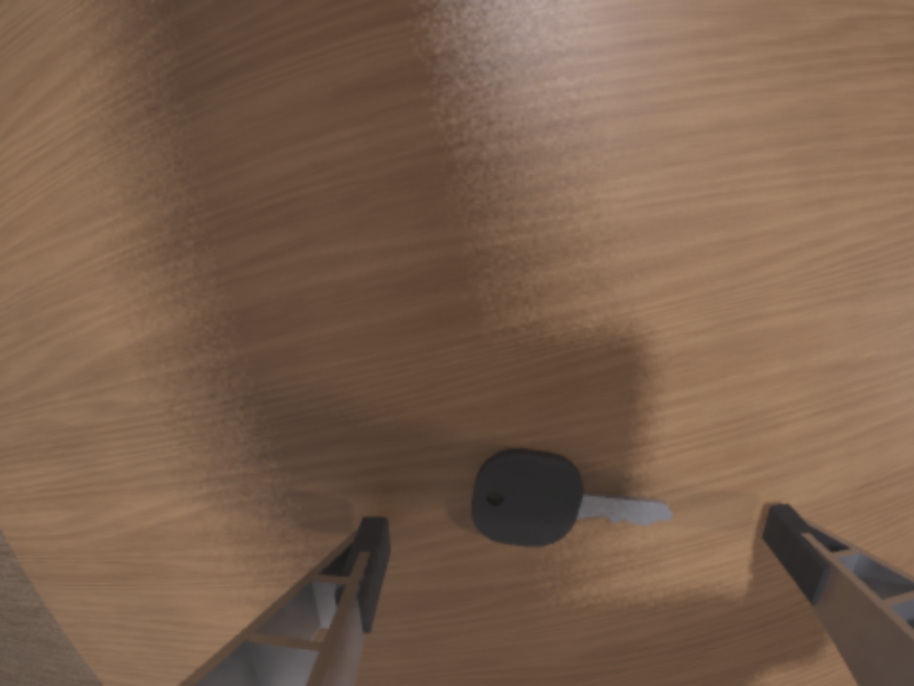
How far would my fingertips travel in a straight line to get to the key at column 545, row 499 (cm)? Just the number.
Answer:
1.5
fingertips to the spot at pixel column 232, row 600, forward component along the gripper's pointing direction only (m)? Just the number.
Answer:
0.005
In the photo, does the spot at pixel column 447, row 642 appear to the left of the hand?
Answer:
Yes.
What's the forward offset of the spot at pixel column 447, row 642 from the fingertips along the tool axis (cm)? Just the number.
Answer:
0.5
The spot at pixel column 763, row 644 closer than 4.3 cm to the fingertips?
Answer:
No.
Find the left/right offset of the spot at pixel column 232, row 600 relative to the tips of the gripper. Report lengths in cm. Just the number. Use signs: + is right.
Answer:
-10.1
